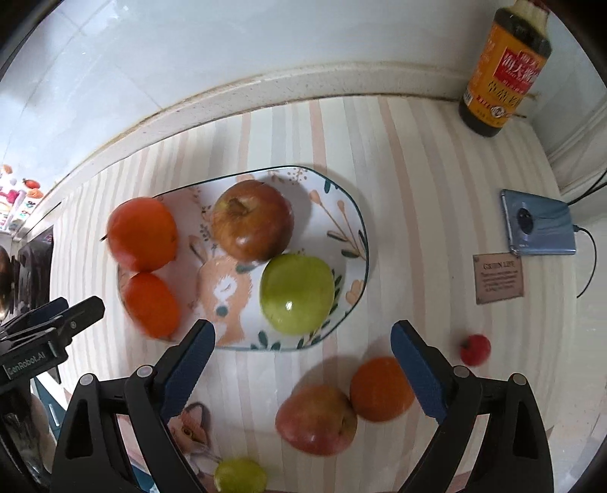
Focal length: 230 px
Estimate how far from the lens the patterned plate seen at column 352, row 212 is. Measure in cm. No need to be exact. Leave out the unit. 18
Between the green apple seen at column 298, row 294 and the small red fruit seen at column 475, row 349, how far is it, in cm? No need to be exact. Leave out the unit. 17
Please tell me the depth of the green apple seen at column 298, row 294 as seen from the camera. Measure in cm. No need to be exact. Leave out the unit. 15
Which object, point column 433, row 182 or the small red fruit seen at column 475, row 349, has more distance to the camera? point column 433, row 182
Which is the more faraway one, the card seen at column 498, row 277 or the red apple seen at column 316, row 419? card
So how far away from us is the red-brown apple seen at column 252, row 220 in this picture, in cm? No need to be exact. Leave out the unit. 16
